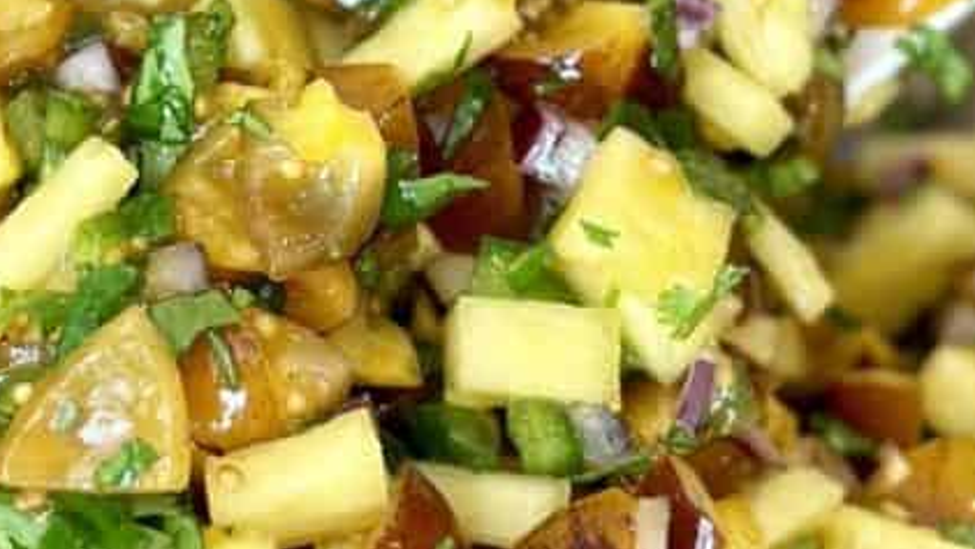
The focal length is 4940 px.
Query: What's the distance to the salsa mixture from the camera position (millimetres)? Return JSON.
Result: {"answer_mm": 366}
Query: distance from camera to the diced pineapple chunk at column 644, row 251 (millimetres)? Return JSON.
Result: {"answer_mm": 368}
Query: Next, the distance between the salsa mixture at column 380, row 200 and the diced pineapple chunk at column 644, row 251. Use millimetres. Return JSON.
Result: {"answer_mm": 20}
